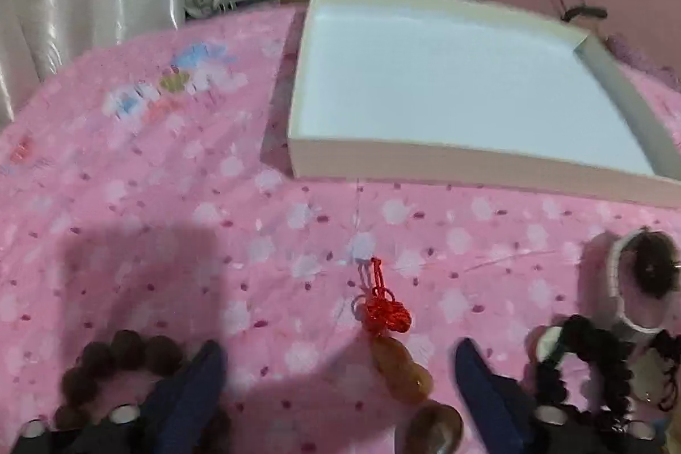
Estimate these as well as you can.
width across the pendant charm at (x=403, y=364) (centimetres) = 1.6
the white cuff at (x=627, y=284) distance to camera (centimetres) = 16.7
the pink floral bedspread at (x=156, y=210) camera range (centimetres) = 18.8
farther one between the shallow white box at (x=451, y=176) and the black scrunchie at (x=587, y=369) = shallow white box
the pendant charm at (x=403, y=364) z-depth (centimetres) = 14.6
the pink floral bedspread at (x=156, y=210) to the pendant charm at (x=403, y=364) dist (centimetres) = 16.1
